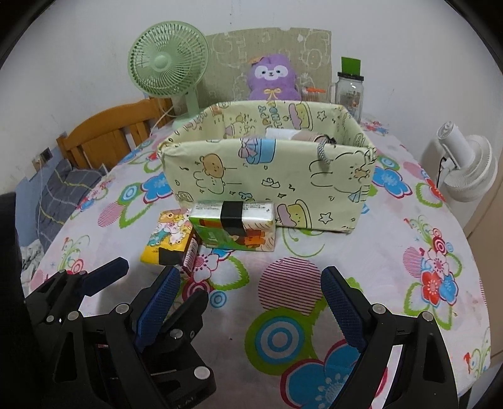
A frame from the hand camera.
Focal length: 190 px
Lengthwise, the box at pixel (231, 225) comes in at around 7.0 cm.
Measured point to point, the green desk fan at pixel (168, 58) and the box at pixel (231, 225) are 42.3 cm apart.
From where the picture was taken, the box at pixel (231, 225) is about 15.6 cm away.
